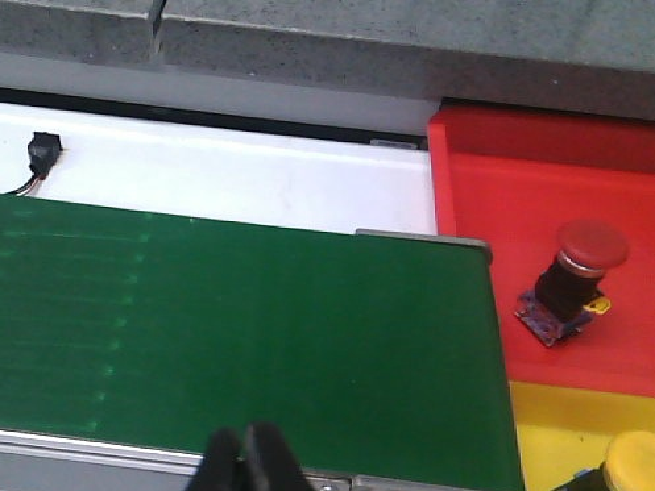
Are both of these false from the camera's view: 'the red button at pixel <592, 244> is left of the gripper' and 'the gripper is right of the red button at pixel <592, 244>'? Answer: Yes.
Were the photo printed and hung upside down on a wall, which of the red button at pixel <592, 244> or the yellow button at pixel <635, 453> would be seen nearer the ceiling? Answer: The yellow button.
